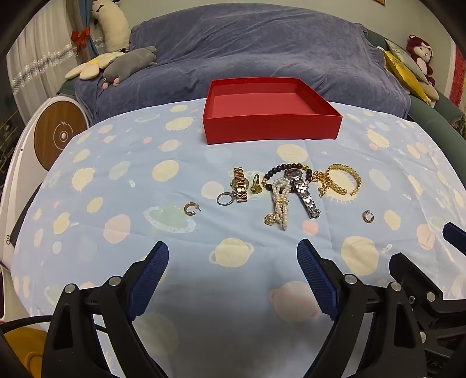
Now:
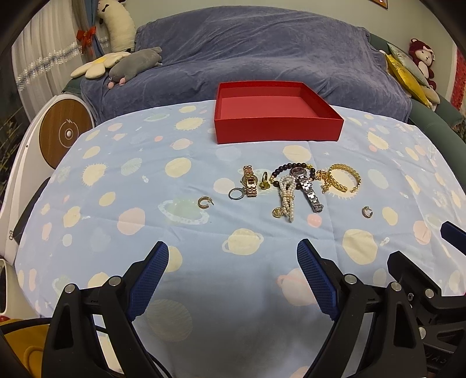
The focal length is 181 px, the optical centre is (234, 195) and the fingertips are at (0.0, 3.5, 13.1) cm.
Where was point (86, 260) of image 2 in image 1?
[75, 268]
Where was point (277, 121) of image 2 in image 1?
[270, 119]
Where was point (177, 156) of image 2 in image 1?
[165, 158]
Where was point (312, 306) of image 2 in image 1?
[305, 321]
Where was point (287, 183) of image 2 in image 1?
[280, 186]
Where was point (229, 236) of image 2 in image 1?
[216, 246]
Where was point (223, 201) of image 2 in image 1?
[211, 207]
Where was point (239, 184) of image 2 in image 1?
[229, 188]
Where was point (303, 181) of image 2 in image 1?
[299, 183]
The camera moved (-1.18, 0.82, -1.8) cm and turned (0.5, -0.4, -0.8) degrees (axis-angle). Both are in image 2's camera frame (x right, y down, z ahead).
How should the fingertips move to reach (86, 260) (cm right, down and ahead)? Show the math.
In image 1: (75, 268)
Lens distortion: too large to triangulate
Depth by eye ~ 17.6 cm
Right of the camera ~ -20.5 cm
Down from the camera ~ 9.0 cm
Offset = (right, down, depth) - fingertips = (-20.5, 9.0, 17.6) - (0.0, 3.5, 13.1) = (-20.5, 5.5, 4.5) cm
Between the fingers? no
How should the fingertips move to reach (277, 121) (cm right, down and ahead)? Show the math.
In image 1: (270, 119)
Lens distortion: small
With the camera's turn undone = (270, 119) rotated by (-0.5, 0.4, 0.8) degrees = (272, 121)
Parallax in x = 272 - 277 = -5 px, too small to triangulate
Depth by eye ~ 27.1 cm
Right of the camera ~ 7.0 cm
Down from the camera ~ -12.0 cm
Offset = (right, down, depth) - fingertips = (7.0, -12.0, 27.1) - (0.0, 3.5, 13.1) = (7.0, -15.5, 14.0) cm
Between the fingers? no
